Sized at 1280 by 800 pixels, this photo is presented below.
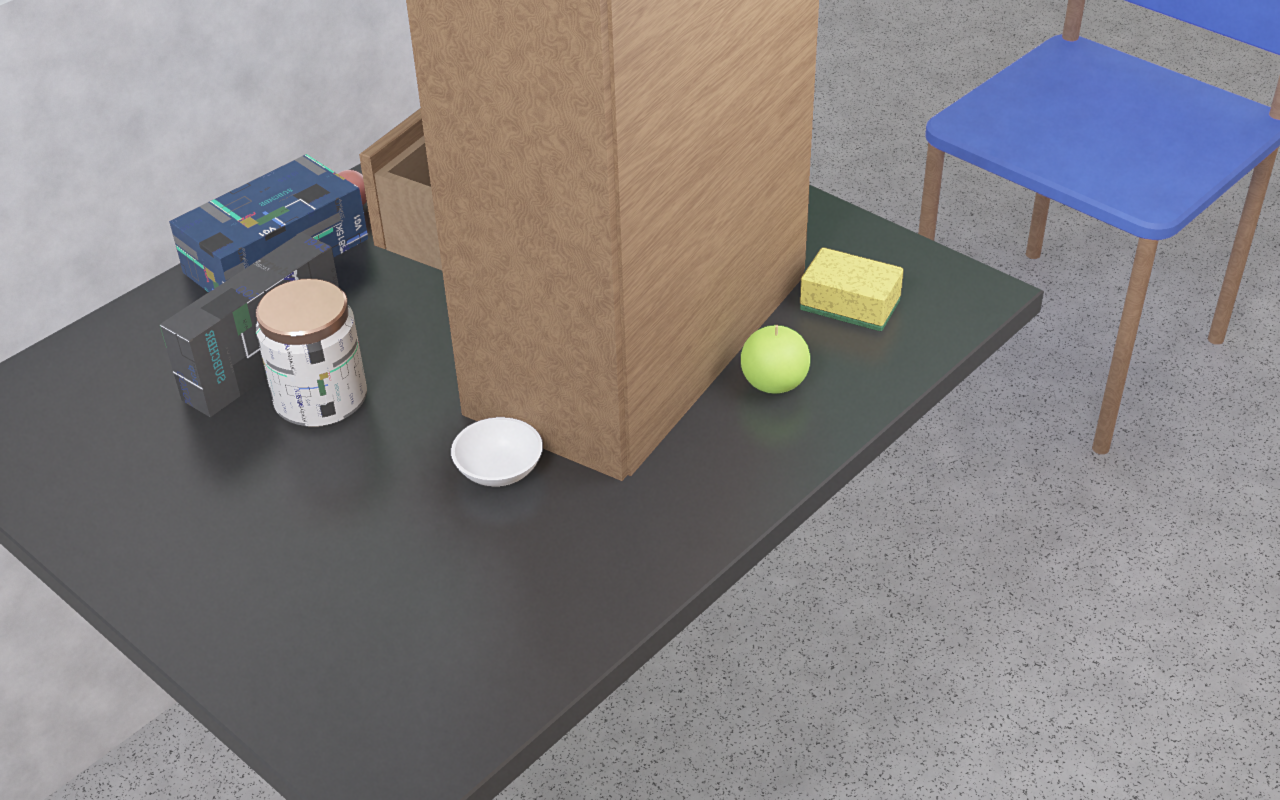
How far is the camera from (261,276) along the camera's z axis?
4.804 ft

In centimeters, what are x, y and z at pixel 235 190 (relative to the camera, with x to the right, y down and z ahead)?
(-41.3, -21.4, 161.9)

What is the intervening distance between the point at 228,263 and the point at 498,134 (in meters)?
0.449

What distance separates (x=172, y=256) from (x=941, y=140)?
1.214 metres

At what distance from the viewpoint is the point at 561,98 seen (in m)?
1.151

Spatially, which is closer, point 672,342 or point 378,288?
point 672,342

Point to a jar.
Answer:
(311, 352)

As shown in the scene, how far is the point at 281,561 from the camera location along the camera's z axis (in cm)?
132.2

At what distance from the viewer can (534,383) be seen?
4.485ft

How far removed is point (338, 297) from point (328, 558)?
9.38 inches

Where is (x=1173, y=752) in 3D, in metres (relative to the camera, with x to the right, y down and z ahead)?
(0.728, 0.481, 2.167)

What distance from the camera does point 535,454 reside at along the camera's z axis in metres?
1.385

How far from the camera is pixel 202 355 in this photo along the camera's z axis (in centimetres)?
141.8

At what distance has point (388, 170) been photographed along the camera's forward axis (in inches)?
53.75

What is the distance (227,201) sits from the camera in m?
1.605

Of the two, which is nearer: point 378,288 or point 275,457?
point 275,457

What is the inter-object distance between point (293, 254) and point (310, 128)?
547 mm
